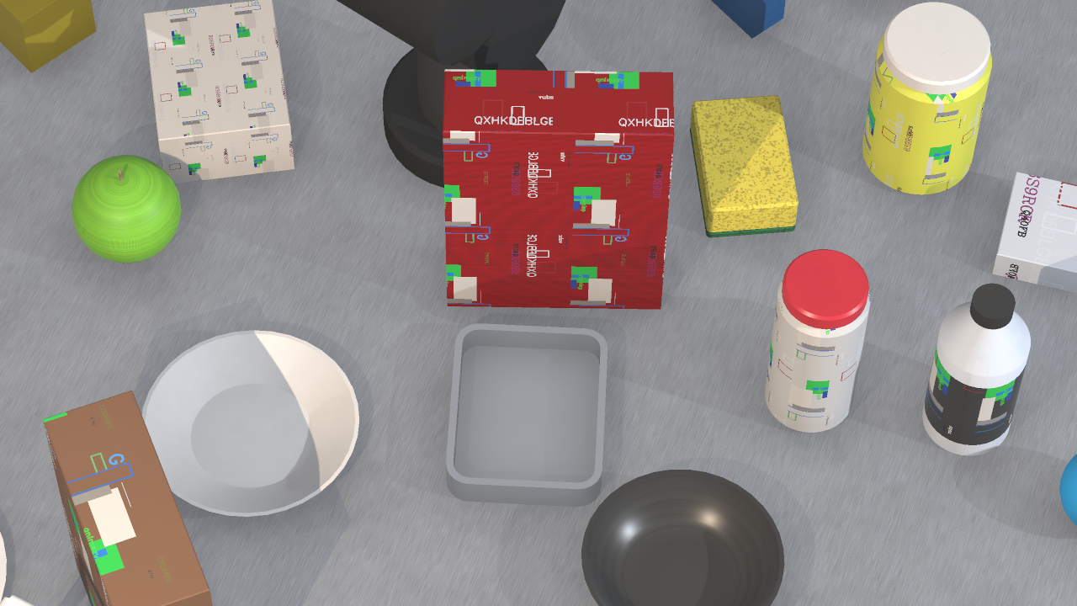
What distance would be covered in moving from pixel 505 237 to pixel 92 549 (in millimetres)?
429

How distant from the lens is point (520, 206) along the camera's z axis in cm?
224.5

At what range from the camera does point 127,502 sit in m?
2.03

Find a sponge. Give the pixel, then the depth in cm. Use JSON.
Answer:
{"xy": [743, 166], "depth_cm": 238.4}

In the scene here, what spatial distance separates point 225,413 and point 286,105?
25.1cm

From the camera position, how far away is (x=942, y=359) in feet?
7.27

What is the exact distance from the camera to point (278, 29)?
250.0cm

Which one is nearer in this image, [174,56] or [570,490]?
[570,490]

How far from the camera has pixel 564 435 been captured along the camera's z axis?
229.0 cm

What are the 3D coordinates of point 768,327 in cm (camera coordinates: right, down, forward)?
(17.2, 1.9, 234.7)

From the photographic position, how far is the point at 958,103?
231.7cm

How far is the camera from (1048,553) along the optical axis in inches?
88.29

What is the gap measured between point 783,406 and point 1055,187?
0.963ft

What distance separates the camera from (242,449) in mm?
2279

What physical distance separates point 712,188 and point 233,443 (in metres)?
0.41

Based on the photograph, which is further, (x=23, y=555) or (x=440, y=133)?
(x=440, y=133)

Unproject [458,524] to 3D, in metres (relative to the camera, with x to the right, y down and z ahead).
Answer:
(-0.058, 0.159, 2.251)
